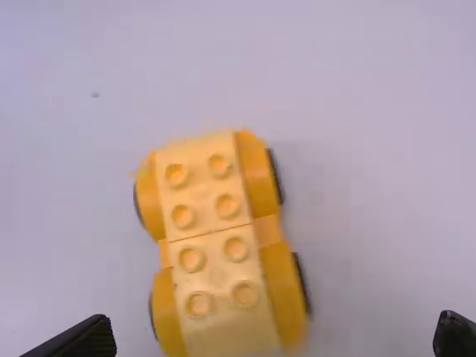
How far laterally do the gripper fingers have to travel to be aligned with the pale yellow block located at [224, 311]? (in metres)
left by 0.016 metres
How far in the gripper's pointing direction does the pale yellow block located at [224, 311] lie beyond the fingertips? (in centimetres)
1.6 centimetres
